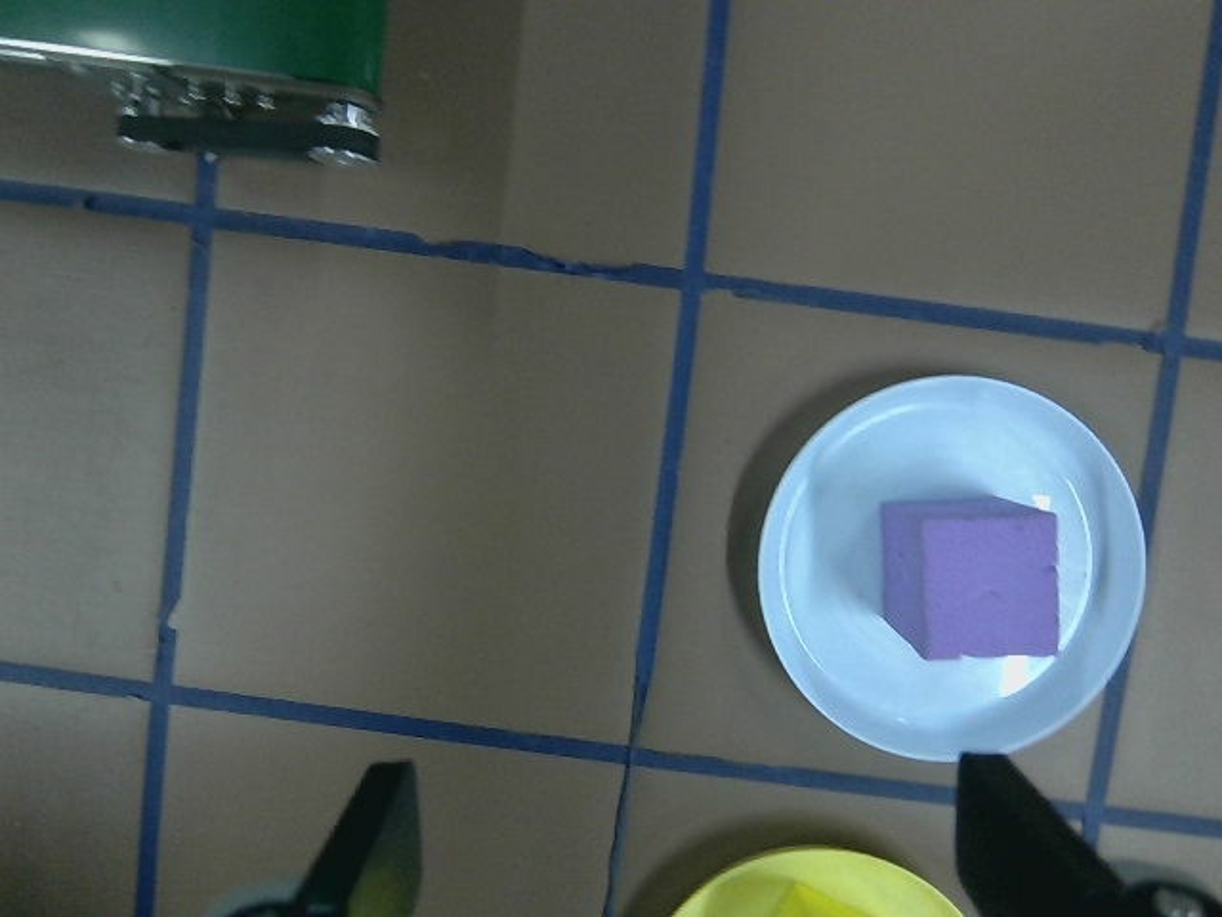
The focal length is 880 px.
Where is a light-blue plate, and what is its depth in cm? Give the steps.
Location: (821, 478)
Edge pixels: (758, 599), (1143, 535)
Size in pixels = √((1143 − 758)² + (599 − 535)²) = 390 px
Real size ≈ 19.5 cm
Depth = focal length × real size / size in pixels = 880 × 19.5 / 390 = 44.0 cm
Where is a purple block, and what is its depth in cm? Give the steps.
Location: (970, 577)
Edge pixels: (883, 581), (1059, 575)
Size in pixels = √((1059 − 883)² + (581 − 575)²) = 176 px
Real size ≈ 8.0 cm
Depth = focal length × real size / size in pixels = 880 × 8.0 / 176 = 40.0 cm
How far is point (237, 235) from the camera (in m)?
0.444
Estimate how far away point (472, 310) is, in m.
0.445
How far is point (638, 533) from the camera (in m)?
0.454
